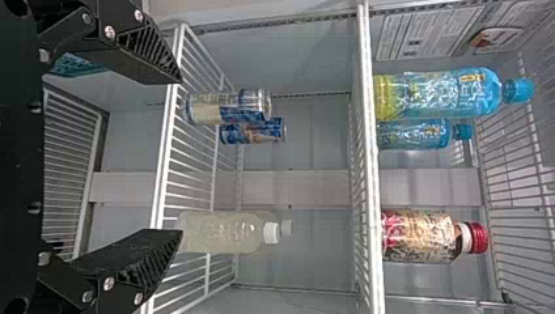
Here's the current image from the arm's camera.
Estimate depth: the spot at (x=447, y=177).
633 millimeters.
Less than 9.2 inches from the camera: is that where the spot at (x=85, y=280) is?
Yes
